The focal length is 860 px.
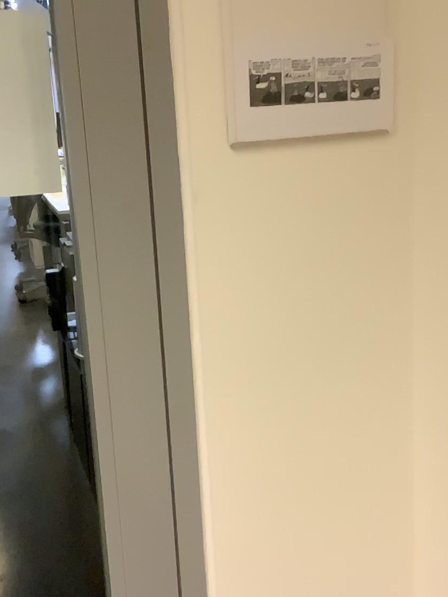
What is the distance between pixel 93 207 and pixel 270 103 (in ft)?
0.81

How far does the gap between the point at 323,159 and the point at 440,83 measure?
17 cm

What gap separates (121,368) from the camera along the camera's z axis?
107cm

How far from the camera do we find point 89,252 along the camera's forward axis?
1029 millimetres

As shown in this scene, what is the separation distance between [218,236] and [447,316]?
0.31 meters

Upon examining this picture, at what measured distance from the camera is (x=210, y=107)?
1.01 m

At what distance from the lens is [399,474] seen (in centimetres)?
122

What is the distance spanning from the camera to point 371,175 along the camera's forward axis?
43.0 inches

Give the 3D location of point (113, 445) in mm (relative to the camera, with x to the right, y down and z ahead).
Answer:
(-140, 186, 1093)

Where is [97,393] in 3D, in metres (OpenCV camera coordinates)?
(-0.16, 0.12, 1.08)

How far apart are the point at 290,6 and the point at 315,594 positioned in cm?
79

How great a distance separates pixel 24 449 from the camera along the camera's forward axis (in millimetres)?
3747

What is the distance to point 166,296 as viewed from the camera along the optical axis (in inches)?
42.3

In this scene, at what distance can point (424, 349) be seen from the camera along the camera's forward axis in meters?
1.15

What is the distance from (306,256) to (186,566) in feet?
1.49

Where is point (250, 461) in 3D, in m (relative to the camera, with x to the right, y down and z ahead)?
(0.04, 0.21, 1.14)

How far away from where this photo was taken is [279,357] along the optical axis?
3.65 feet
